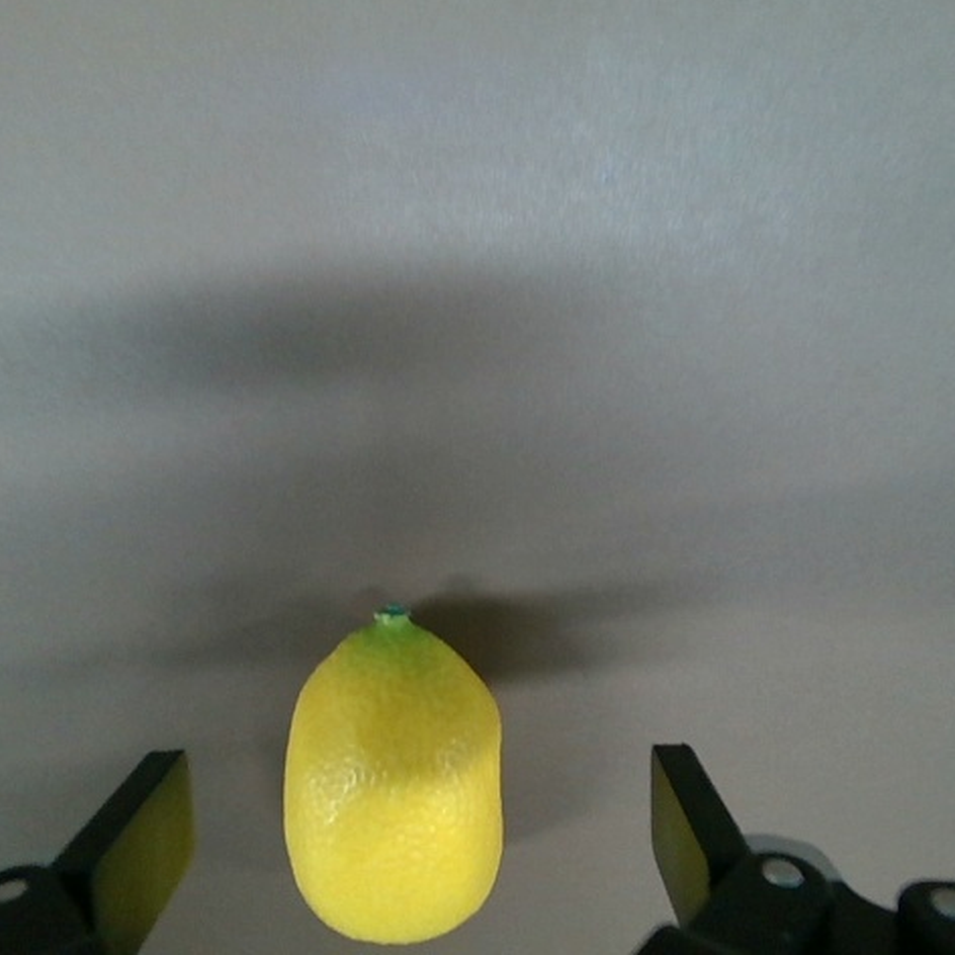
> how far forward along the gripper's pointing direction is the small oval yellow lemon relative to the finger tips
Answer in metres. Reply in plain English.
The fingertips would draw even with the small oval yellow lemon after a forward move of 0.022 metres.
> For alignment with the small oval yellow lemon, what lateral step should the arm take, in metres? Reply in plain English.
The lateral move that lines the hand up with the small oval yellow lemon is 0.008 metres to the left.
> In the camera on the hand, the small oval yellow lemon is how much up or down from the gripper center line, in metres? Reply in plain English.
Relative to where the jaws point in the wrist view, the small oval yellow lemon is 0.017 metres down.
